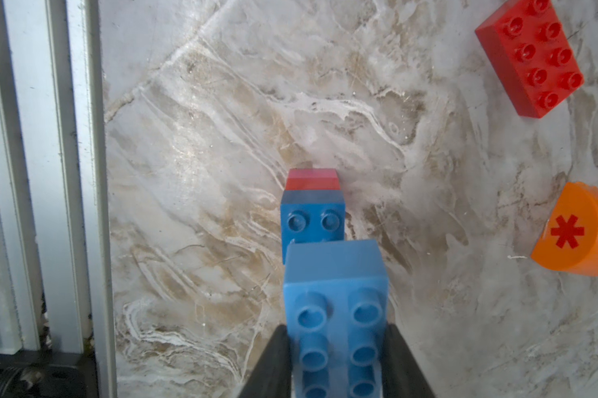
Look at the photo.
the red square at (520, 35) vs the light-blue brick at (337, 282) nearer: The light-blue brick.
